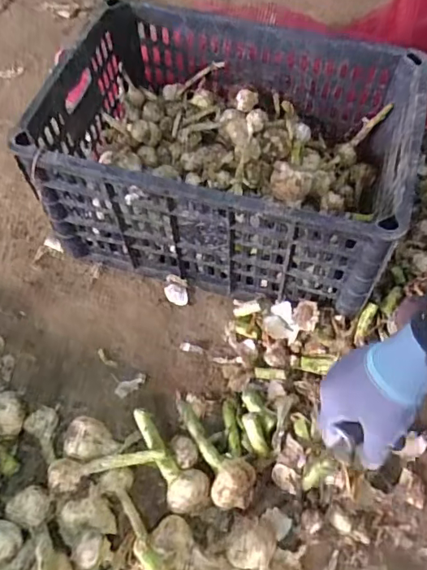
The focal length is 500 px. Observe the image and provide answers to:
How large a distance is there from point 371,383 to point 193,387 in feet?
0.980

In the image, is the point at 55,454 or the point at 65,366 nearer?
the point at 55,454

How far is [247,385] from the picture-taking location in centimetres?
63.1

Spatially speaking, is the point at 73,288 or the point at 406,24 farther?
the point at 406,24

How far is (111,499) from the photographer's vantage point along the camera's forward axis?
1.843ft

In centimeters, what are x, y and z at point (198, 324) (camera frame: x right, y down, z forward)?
(-2.0, 5.6, 69.7)

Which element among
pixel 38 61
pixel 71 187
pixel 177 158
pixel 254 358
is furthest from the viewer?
pixel 38 61

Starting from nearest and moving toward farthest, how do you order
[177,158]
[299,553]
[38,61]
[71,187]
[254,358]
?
1. [299,553]
2. [71,187]
3. [254,358]
4. [177,158]
5. [38,61]

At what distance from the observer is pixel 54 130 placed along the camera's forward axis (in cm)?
61.1

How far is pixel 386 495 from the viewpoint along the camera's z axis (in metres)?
0.559

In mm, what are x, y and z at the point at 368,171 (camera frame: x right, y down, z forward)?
(235, -171, 740)

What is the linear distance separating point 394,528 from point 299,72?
58.9 cm

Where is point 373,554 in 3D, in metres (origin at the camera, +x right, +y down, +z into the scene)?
(0.175, 0.294, 0.534)

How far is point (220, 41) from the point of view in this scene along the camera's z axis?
665 mm

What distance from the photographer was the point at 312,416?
0.579 m

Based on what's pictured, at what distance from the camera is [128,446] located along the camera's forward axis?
597mm

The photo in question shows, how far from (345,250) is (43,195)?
0.367 meters

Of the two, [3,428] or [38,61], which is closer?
[3,428]

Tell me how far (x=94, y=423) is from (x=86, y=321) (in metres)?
0.165

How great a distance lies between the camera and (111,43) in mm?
684

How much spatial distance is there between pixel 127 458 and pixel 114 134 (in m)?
0.455

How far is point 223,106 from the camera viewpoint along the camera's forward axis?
719 mm

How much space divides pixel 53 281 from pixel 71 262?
1.55 inches
